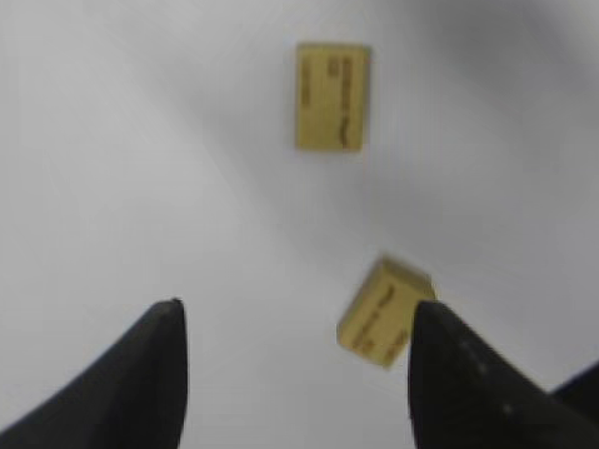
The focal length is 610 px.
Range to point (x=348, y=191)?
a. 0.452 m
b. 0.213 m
b.
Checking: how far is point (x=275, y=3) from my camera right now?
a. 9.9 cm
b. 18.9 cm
b.
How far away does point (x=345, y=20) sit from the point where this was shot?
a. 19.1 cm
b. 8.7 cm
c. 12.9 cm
a.
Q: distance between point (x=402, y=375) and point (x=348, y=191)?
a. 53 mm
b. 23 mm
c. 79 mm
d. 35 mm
c.
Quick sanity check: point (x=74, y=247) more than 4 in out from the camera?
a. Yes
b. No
a.
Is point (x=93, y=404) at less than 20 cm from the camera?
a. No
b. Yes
b.
